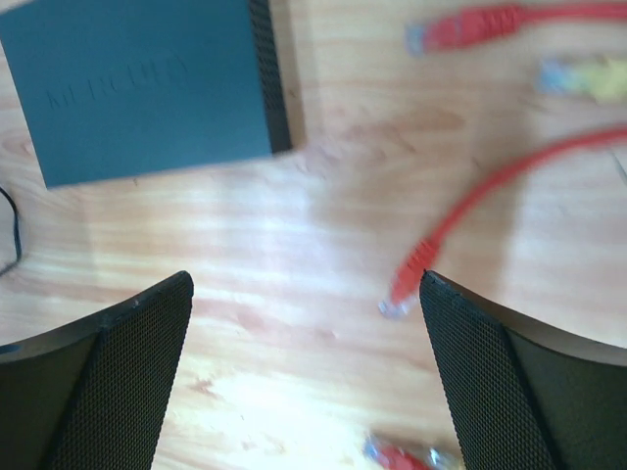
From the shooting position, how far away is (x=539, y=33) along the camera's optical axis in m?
0.148

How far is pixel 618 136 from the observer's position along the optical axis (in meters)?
0.145

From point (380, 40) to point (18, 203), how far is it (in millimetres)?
286

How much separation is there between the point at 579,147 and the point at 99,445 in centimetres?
18.9

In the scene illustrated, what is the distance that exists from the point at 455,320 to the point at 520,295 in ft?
0.264

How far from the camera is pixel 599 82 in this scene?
14.0cm

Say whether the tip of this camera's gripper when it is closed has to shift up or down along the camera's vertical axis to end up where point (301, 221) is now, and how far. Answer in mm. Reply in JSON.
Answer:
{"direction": "up", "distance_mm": 26}

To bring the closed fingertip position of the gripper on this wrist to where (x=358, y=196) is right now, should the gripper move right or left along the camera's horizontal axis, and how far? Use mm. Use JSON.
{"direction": "right", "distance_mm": 26}

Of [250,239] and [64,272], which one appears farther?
[64,272]

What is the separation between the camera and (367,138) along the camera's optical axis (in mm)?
182

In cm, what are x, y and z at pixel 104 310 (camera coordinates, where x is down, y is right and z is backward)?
(2.1, -5.6, -10.4)

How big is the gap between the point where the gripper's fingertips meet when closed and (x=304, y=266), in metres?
0.064

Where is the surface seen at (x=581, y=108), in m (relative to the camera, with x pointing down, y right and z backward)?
(-0.050, 0.109, -0.150)

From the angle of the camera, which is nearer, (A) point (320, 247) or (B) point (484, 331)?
(B) point (484, 331)

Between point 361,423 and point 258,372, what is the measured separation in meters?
0.072

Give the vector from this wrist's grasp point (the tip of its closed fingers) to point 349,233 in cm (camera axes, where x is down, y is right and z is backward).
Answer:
(-2.0, 2.2, -4.9)

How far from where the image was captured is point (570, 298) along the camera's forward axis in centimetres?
17.0

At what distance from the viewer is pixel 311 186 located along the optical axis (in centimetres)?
19.9

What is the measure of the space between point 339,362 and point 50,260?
0.234 metres

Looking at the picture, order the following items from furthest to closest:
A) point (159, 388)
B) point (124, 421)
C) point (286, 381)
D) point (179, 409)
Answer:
point (179, 409)
point (286, 381)
point (159, 388)
point (124, 421)

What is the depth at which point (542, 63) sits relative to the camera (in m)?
0.150

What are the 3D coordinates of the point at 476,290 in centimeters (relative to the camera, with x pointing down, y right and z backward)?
(2.8, 8.1, -18.3)

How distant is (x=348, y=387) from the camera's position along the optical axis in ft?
0.738

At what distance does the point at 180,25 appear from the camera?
0.173m

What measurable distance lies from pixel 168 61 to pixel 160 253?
0.121 metres

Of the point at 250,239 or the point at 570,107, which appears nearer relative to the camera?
the point at 570,107

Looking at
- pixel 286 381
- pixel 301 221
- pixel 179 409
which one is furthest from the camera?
pixel 179 409
